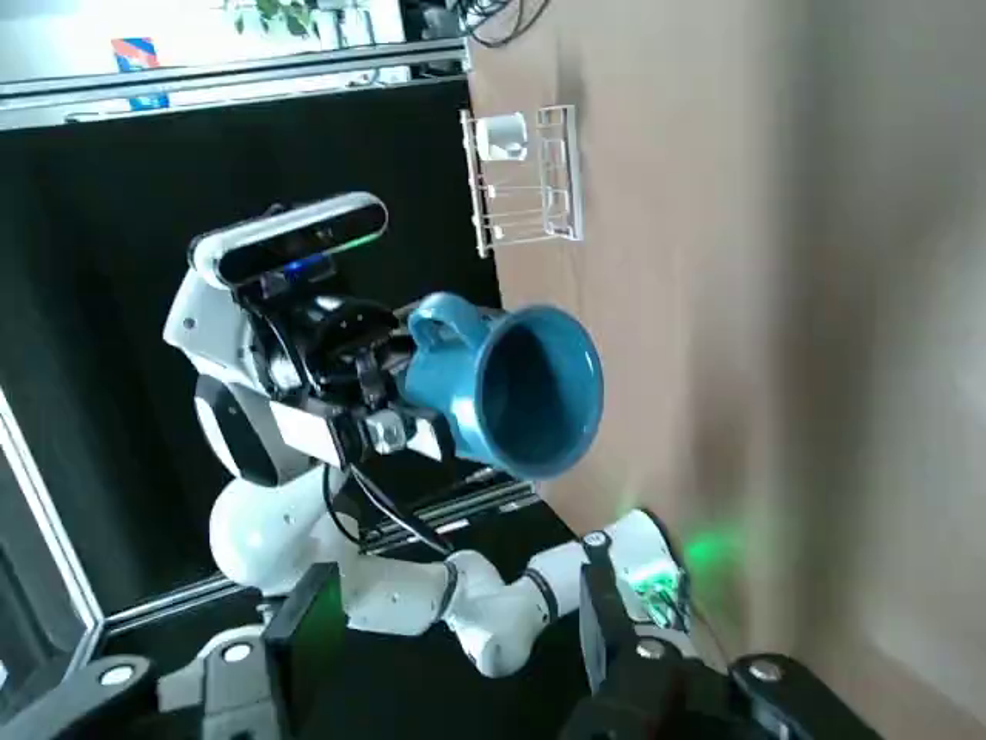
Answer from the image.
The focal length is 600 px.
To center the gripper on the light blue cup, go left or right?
right
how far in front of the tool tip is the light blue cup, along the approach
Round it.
approximately 16 cm
